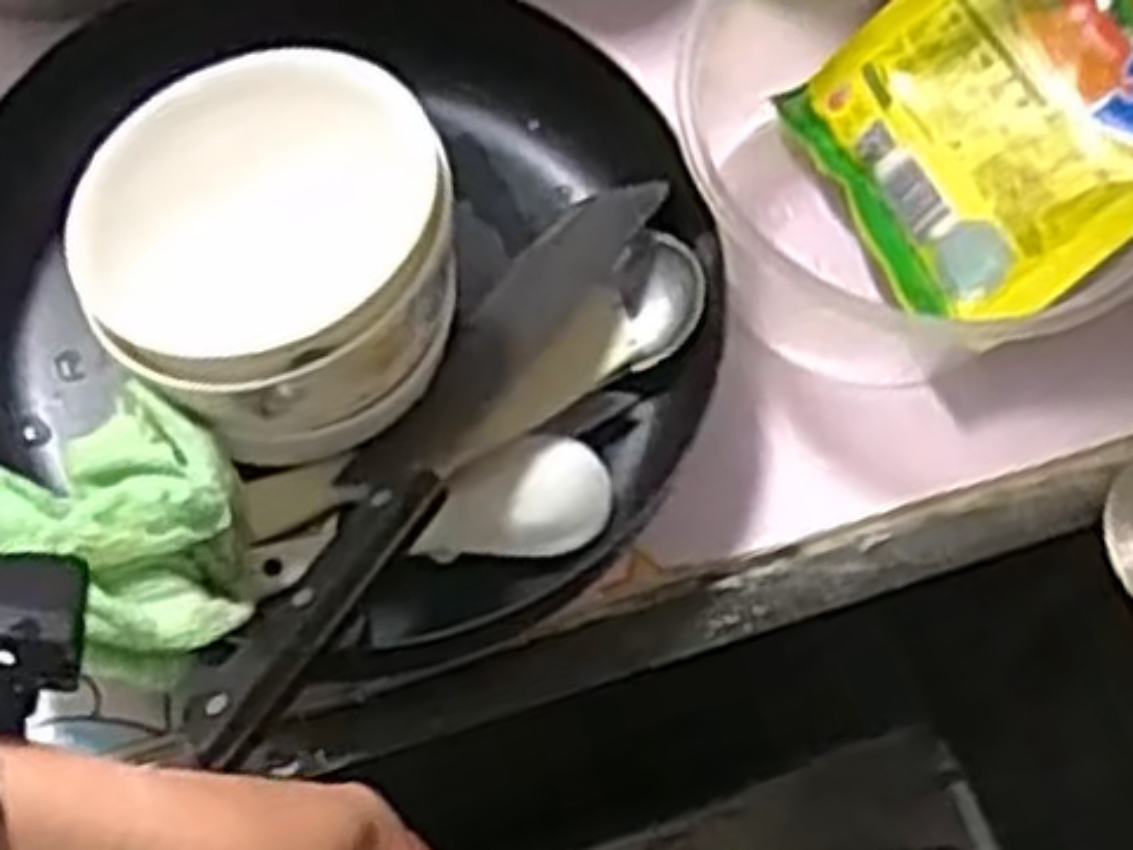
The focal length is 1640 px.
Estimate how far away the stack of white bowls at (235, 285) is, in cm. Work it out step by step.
Edge pixels: (259, 50), (259, 471)
Real size ≈ 13.1 cm
Size in the image = 471 - 50 = 421 px
Distance = focal length · real size / size in the image = 1640 · 13.1 / 421 = 51.0 cm
